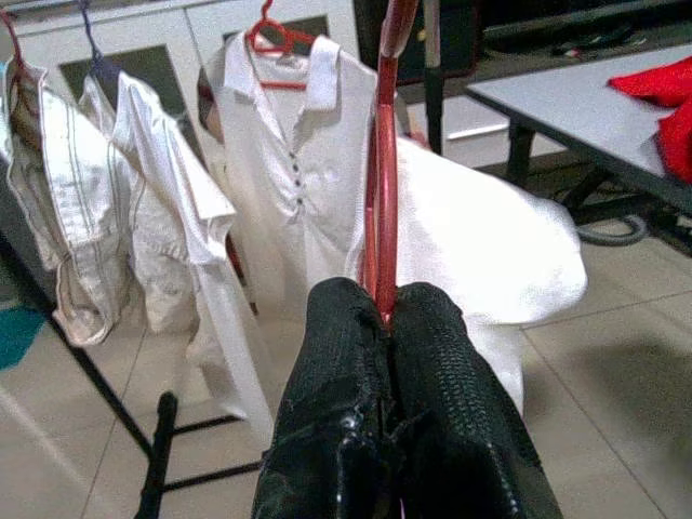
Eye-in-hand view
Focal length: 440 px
Estimate the distance between the camera and the surface at (38,104). No need to be exact. Answer in a sentence. -> It's about 23 in away.
From this vantage point, how far off is the surface at (198,282)? No need to be exact. Tell me briefly. -> Roughly 24 in.
How far is the surface at (165,402) from where the picture was taken? No need to be exact. Tell me briefly. -> Maybe 44 in.
Report the depth value at the surface at (278,130). No need to be exact. Tell me briefly. -> About 25 in from the camera.
Tell me the distance between the surface at (38,104) and the surface at (278,130). No need to be exact. Answer in a sentence. -> That's roughly 13 in.
Can you tell me which is farther away, the surface at (355,63) or the surface at (335,264)? Answer in a sentence. -> The farther one is the surface at (335,264).
how far away is the surface at (87,493) from the camera in this shot
No need to be exact. Answer in a sentence. -> I'd estimate 38 in.
